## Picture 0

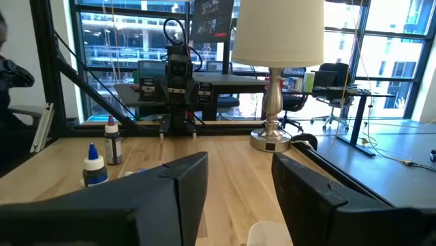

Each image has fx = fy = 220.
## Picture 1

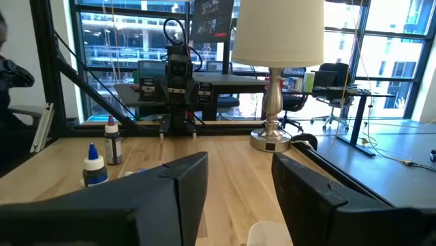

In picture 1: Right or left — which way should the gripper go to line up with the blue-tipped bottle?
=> left
